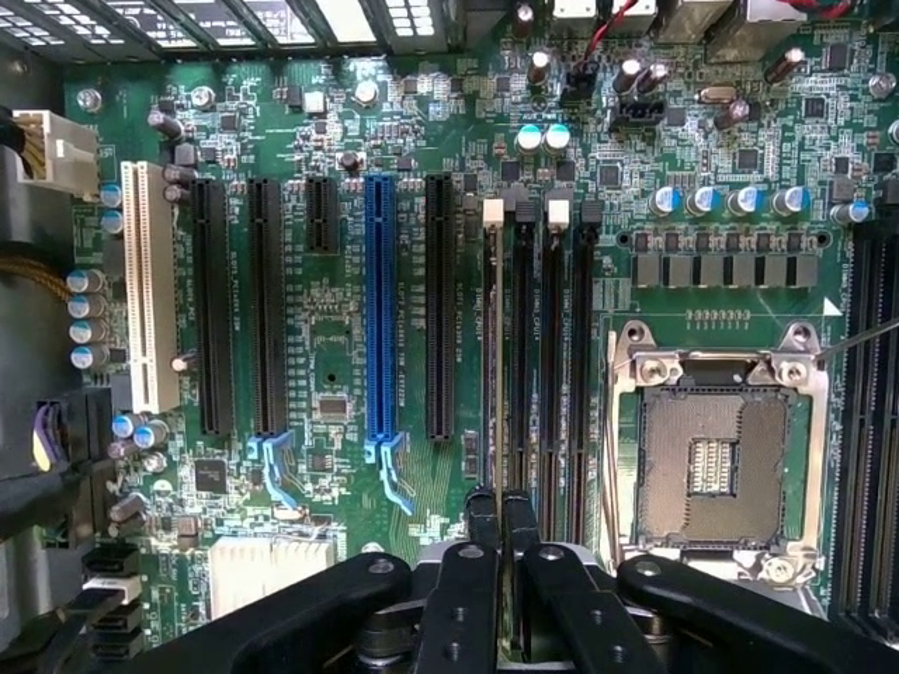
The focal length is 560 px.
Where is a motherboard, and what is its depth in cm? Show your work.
Pixel: (457, 273)
Edge pixels: (78, 345), (879, 307)
Size in the image = √((879 - 78)² + (345 - 307)²) = 802 px
Actual size ≈ 27.9 cm
Distance = focal length × actual size / size in the image = 560 × 27.9 / 802 = 19.5 cm
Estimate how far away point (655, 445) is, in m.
0.193
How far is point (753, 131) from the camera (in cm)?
18.4
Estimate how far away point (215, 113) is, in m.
0.194
